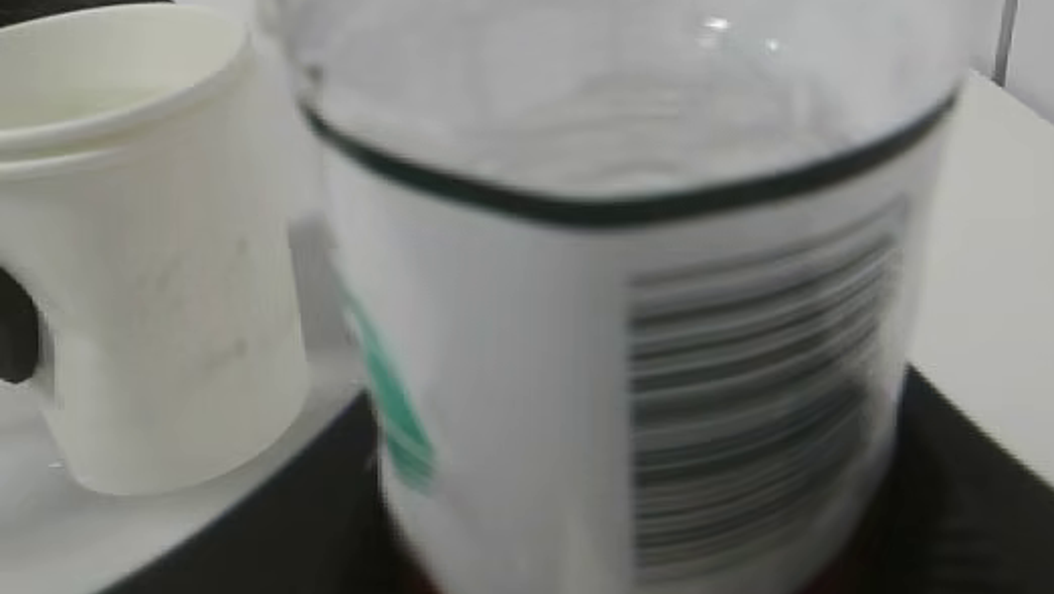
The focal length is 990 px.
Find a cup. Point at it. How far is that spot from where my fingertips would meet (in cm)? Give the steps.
Where the fingertips would meet: pixel (640, 387), depth ≈ 12.1 cm
Cup: pixel (150, 322), depth ≈ 24.3 cm
Forward = object depth − fingertip depth = 24.3 − 12.1 = 12.2 cm
Right of the fingertips ≈ -12.0 cm
Down from the fingertips ≈ 0.9 cm
Straight-line distance = √(forward² + right² + down²) = √(12.2² + (-12.0)² + 0.9²) = 17.1 cm
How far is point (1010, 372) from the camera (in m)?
0.285
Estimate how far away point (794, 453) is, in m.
0.073
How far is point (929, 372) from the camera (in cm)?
28.8
